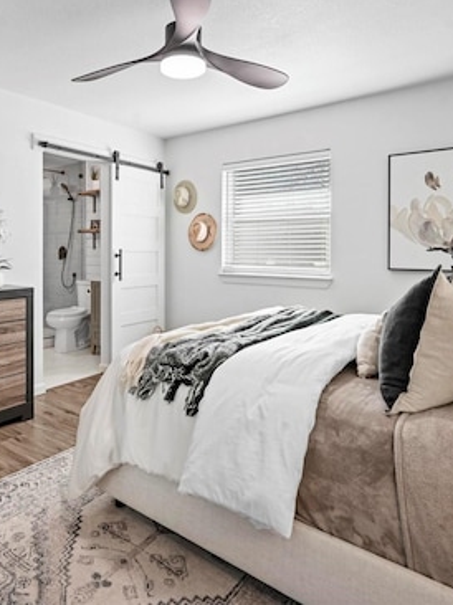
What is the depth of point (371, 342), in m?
1.836
